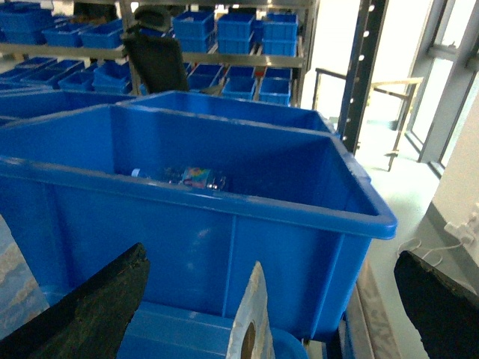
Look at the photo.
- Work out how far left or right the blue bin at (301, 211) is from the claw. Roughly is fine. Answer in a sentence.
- I need to move sideways to line up with the blue bin at (301, 211), and the move is 4 cm to the right.
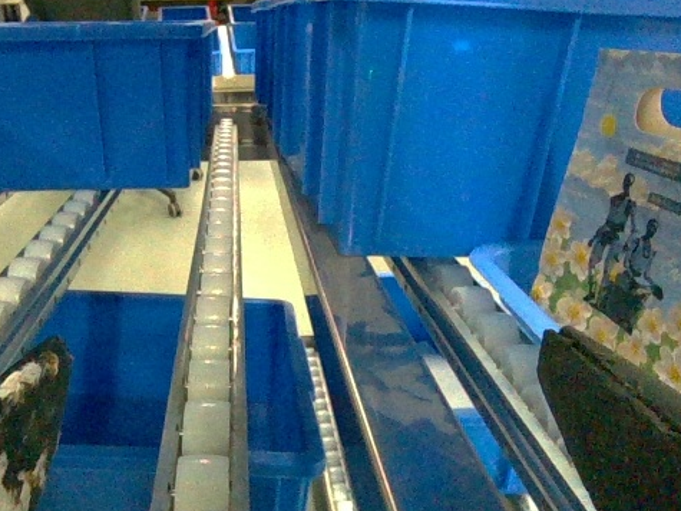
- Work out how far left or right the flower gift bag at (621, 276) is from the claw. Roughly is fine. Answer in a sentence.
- I need to move sideways to line up with the flower gift bag at (621, 276), and the move is 16 cm to the right.
